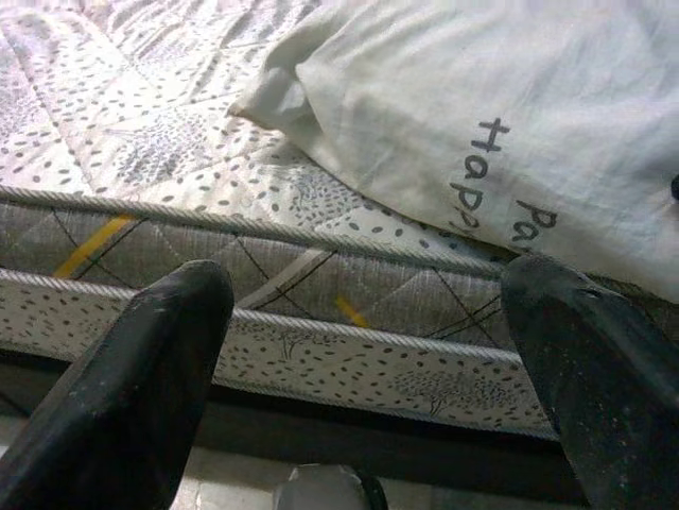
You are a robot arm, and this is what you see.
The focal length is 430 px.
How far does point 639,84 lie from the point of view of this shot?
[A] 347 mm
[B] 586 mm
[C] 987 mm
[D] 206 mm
D
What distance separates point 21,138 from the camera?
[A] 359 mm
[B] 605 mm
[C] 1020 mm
A
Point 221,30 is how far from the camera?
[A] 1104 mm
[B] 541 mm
B
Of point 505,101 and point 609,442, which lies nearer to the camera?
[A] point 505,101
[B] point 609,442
B
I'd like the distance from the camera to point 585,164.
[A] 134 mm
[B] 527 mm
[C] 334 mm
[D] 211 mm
D
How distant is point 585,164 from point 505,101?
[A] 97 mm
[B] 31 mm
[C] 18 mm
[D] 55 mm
D
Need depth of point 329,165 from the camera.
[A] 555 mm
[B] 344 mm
B
